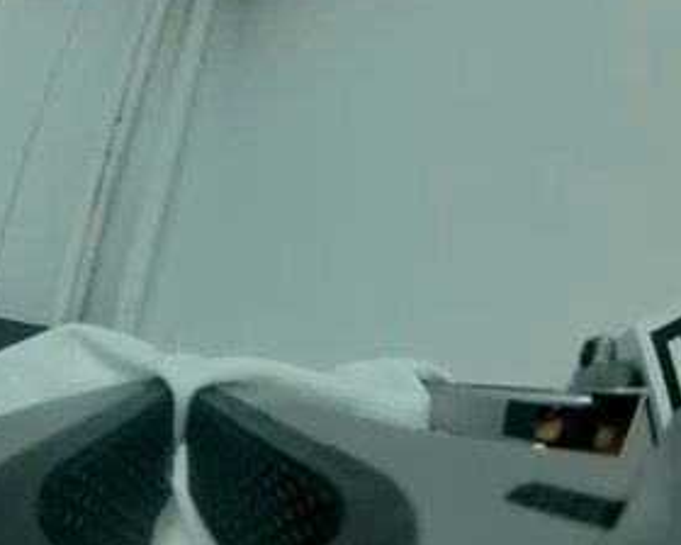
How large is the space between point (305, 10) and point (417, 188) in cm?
84.8

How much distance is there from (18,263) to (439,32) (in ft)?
4.41

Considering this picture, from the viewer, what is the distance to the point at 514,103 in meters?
0.81

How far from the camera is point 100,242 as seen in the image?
3.180ft

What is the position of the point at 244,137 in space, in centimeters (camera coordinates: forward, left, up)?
(126.2, 32.8, 49.3)

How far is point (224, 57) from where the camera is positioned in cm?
132.4

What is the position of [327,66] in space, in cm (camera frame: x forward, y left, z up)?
(110.6, 0.4, 65.1)

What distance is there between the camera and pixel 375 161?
982 millimetres

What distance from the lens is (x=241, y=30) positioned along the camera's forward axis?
1.38m

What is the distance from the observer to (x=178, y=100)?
1.09m

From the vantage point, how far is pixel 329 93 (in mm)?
1087

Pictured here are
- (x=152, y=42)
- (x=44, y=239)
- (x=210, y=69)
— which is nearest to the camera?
(x=44, y=239)

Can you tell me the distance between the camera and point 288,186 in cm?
112.3

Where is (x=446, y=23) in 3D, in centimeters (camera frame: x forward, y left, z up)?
(90.8, -33.2, 63.5)

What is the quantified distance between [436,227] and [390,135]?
0.28 metres

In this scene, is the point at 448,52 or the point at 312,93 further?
the point at 312,93

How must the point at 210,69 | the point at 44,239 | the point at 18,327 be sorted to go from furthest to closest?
the point at 210,69 → the point at 44,239 → the point at 18,327

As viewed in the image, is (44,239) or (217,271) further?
(217,271)

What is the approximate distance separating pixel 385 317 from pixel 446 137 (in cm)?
44.1

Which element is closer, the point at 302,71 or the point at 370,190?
the point at 370,190

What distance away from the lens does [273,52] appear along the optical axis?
1244 millimetres

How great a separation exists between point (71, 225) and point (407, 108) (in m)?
0.98

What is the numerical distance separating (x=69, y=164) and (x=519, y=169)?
1.17 meters
